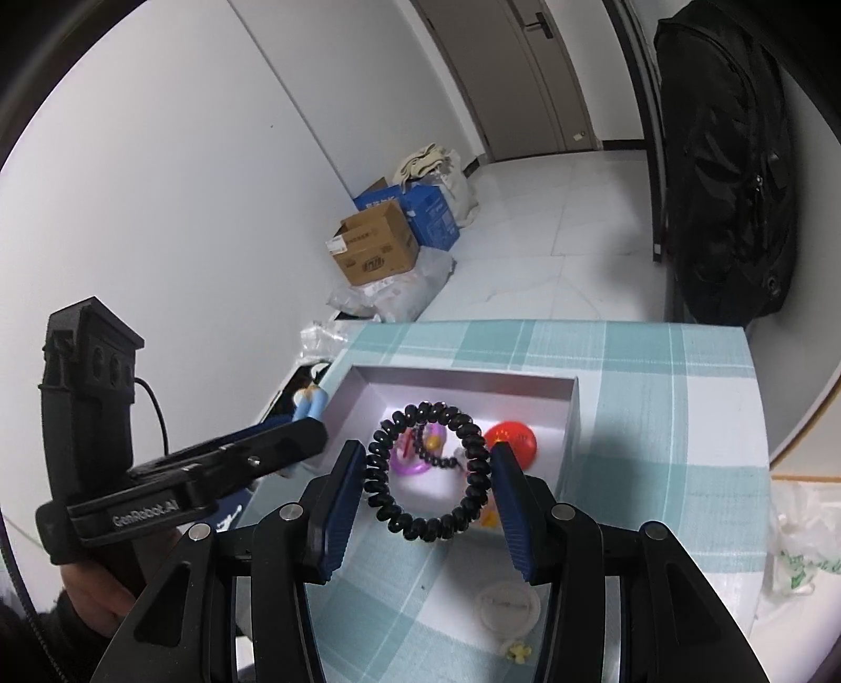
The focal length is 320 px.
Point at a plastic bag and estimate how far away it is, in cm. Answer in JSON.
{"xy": [401, 297], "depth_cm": 105.1}
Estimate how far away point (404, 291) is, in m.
1.062
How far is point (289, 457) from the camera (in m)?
0.130
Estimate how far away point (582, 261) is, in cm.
97.6
